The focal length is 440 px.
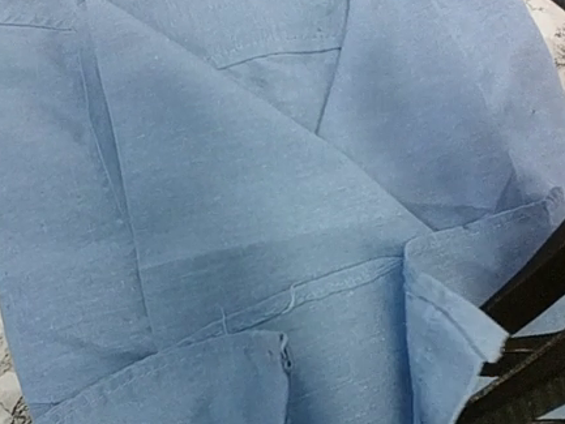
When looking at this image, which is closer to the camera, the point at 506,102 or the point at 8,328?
the point at 8,328

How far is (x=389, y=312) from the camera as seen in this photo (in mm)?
145

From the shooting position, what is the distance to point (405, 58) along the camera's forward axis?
16.9cm

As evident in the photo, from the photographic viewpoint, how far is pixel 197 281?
0.144 metres

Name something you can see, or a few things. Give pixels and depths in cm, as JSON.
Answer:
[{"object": "shirt", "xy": [226, 171], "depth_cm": 15.2}]

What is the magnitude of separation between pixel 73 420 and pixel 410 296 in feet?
0.416

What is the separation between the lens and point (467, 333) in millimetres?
116

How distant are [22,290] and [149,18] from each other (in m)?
0.120

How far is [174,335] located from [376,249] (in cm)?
7.5

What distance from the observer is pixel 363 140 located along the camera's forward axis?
0.161 m

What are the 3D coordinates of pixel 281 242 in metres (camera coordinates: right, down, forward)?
(0.000, 0.010, 0.147)

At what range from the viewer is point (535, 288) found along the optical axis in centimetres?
10.6

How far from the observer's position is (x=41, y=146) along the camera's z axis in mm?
151

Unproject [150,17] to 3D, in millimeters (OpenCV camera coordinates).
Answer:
(-55, -83, 169)

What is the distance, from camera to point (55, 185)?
14.9cm

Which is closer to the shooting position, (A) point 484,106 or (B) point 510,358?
(B) point 510,358

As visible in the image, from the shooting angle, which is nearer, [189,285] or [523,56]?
[189,285]

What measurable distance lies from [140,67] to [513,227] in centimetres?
15.5
